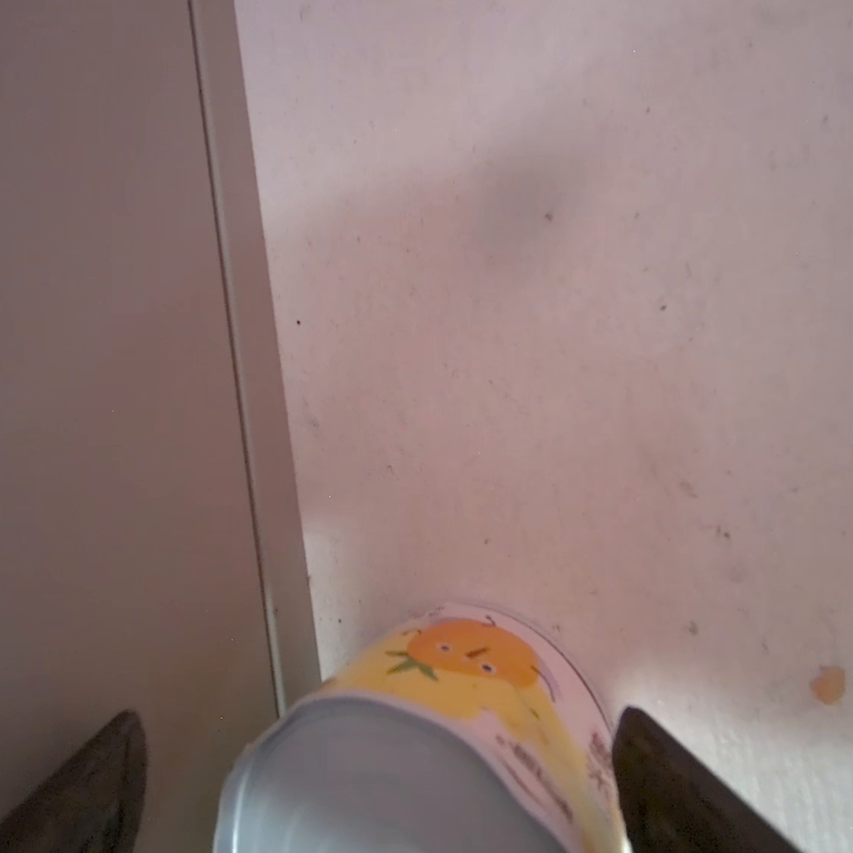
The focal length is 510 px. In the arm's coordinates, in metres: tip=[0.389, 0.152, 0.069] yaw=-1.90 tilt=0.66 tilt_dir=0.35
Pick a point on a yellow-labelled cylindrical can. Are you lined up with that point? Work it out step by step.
Yellow-labelled cylindrical can: pixel (459, 704)
Going straight down, the gripper lands at: (364, 738)
Error right in the image ≈ 0.017 m
Error up in the image ≈ 0.008 m
Image right, in the arm's axes = (cos(yaw), sin(yaw)) = (cos(-1.90), sin(-1.90)) = (-0.323, -0.946)
Image up, in the arm's axes = (-sin(yaw), cos(yaw)) = (0.946, -0.323)
Move = error right * image right + error up * image up = 0.017 * (-0.323, -0.946) + 0.008 * (0.946, -0.323) = (0.002, -0.019) m
Target = tip + move = (0.389, 0.152) + (0.002, -0.019) = (0.391, 0.133) m
Length of the move = sqrt(0.002^2 + (-0.019)^2) = 0.019 m
Lined up (within 0.02 m)? 0.019 < 0.02, so yes
